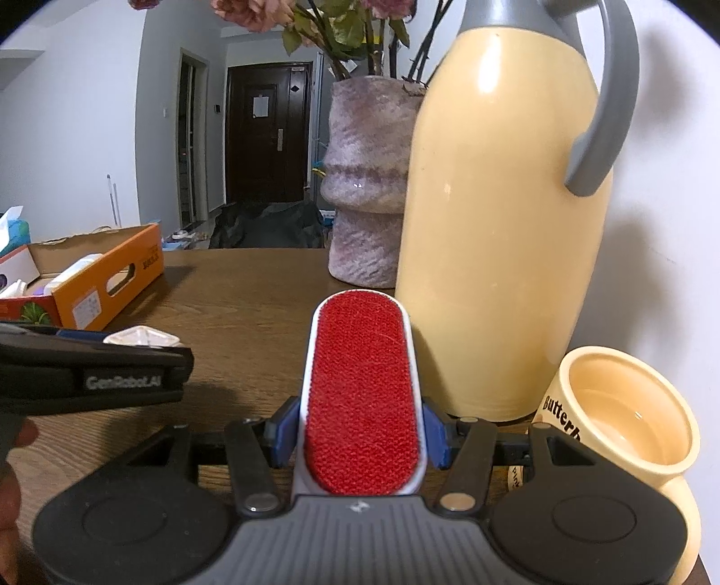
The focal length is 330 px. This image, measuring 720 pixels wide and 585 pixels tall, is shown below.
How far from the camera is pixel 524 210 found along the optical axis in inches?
5.82

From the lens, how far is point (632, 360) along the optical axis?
152mm

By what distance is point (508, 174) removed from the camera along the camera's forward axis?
0.469ft

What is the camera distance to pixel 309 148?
4074 millimetres

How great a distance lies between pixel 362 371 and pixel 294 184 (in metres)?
4.70

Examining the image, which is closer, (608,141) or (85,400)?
(85,400)

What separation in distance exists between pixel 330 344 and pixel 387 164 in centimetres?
23.7

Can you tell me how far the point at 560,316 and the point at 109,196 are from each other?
316.9cm

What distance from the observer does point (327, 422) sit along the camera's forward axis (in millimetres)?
121

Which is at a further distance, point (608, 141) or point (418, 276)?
point (418, 276)

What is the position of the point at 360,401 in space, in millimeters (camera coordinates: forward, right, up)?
(129, 0, -30)

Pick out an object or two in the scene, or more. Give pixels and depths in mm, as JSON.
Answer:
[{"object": "lint brush", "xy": [362, 398], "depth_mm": 130}, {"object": "tall cream flask", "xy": [503, 224], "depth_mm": 155}, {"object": "cream mug", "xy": [625, 418], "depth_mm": 156}]

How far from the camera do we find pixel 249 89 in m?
3.52

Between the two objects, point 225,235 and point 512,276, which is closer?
point 512,276

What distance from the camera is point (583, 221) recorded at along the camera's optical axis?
0.15 meters

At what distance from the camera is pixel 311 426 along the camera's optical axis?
11.9cm

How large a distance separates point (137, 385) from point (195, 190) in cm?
415.2

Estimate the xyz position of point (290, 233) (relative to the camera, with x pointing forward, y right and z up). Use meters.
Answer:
(1.421, -0.312, 0.402)
